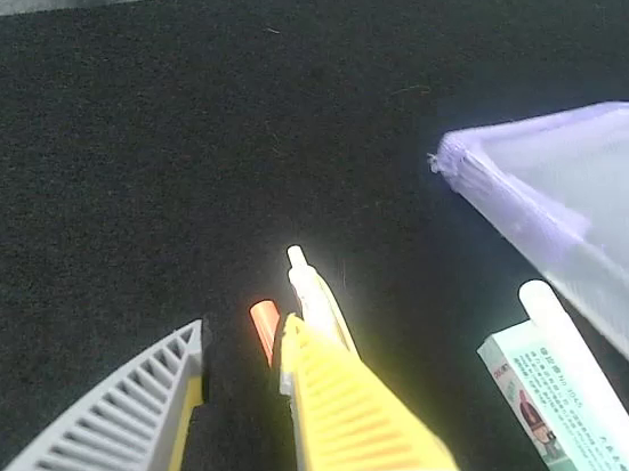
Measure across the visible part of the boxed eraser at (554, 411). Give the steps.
True size ≈ 3.0 cm
Opposite edges: (525, 429), (607, 380)
Size in the image = √((607 − 525)² + (429 − 380)²) = 96 px
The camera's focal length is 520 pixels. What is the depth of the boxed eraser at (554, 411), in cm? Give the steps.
Distance from the camera = focal length × true size ÷ size in the image = 520 × 3.0 ÷ 96 = 16.2 cm
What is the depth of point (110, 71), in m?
0.264
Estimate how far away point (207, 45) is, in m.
0.275
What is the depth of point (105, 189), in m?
0.225
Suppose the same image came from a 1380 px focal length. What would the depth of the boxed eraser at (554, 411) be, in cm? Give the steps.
Distance from the camera = focal length × true size ÷ size in the image = 1380 × 3.0 ÷ 96 = 43.1 cm
